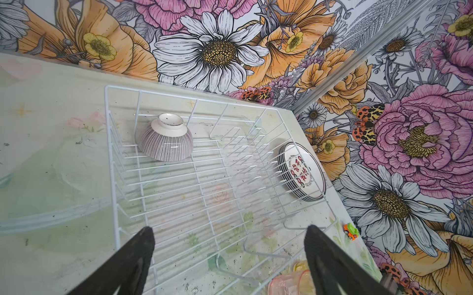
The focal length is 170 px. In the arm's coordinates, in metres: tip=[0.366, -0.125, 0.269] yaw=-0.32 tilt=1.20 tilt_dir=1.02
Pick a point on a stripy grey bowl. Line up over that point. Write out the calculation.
Stripy grey bowl: pixel (165, 141)
Where the gripper would land: (148, 268)
Gap right in the image ~ -0.034 m (as if seen from straight overhead; perspective puts the point's pixel right of the landing spot)
Gap up in the image ~ 0.177 m
Image right, in the arm's axes = (cos(yaw), sin(yaw)) = (cos(-0.32), sin(-0.32)) = (0.949, -0.315)
Image up, in the arm's axes = (-sin(yaw), cos(yaw)) = (0.315, 0.949)
Move = gap right * image right + gap up * image up = -0.034 * (0.949, -0.315) + 0.177 * (0.315, 0.949) = (0.023, 0.179) m
New position = tip + move = (0.366, -0.125) + (0.023, 0.179) = (0.389, 0.054) m
Length of the move = sqrt(0.023**2 + 0.179**2) = 0.180 m
Lined up already (within 0.02 m)? 0.180 >= 0.02, so no
